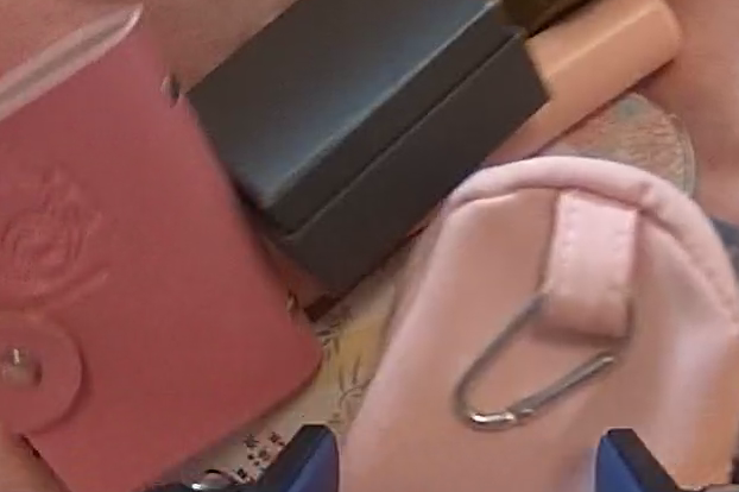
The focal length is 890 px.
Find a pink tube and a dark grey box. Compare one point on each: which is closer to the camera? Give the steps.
Pink tube: pixel (605, 45), depth ~ 24.1 cm
Dark grey box: pixel (367, 117), depth ~ 19.4 cm
Comparison: 19.4 < 24.1
Closer: dark grey box
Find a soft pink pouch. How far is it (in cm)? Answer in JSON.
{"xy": [557, 390], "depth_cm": 16.0}
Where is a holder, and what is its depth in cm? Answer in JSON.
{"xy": [94, 259], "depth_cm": 16.7}
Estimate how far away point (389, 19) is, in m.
0.215
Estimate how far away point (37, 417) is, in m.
0.175
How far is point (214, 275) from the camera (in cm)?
18.5
